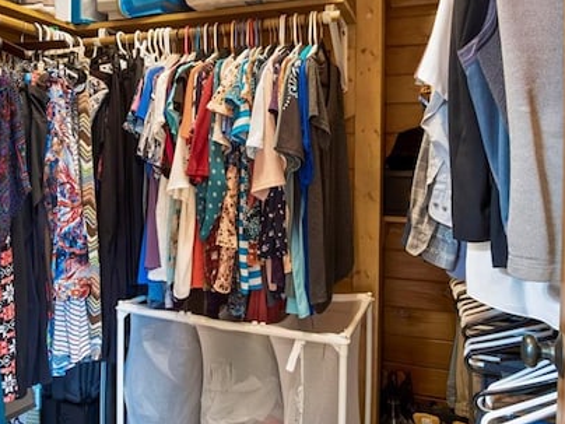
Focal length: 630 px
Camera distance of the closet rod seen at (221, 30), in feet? I'd estimate 7.7 feet.
